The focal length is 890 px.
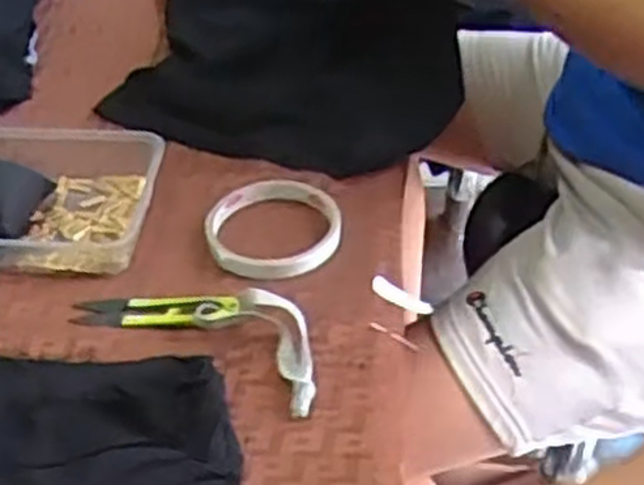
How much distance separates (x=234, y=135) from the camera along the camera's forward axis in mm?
677

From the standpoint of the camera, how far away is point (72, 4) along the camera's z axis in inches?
34.65

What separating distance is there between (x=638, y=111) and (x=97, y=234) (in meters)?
0.42

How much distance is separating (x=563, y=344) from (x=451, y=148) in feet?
1.20

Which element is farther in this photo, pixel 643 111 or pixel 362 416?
pixel 643 111

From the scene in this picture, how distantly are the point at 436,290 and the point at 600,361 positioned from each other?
0.78 meters

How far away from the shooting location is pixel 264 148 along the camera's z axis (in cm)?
65.9

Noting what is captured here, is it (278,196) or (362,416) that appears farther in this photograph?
(278,196)

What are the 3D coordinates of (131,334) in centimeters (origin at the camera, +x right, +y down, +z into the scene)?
(-11.1, 5.3, 51.1)

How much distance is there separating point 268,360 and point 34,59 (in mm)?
435

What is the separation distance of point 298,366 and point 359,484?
3.02 inches

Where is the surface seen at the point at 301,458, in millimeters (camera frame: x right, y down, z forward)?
(-10, 108, 441)

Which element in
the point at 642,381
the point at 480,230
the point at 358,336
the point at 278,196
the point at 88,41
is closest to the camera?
the point at 358,336

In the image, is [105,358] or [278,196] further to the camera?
[278,196]

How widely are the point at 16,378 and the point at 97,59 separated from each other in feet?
1.31

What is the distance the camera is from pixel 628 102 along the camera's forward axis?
2.322 ft

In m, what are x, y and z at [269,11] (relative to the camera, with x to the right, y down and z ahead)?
(-0.053, -0.231, 0.906)

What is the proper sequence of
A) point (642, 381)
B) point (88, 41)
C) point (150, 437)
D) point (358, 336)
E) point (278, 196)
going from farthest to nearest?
1. point (88, 41)
2. point (642, 381)
3. point (278, 196)
4. point (358, 336)
5. point (150, 437)

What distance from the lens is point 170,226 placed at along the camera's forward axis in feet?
1.92

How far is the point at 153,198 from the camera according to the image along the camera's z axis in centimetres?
60.2

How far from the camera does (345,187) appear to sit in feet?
1.98

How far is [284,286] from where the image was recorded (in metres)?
0.53

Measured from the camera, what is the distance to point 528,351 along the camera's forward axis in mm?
681
